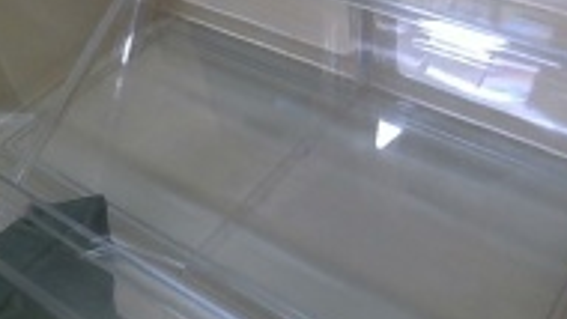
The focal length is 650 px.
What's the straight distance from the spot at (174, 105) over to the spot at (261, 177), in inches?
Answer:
2.4in
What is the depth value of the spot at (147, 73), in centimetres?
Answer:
31.0cm
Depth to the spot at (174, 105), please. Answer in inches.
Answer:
11.5in
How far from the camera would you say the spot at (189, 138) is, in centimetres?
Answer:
27.7cm
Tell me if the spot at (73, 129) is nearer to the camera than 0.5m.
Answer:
yes
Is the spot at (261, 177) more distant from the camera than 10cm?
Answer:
yes
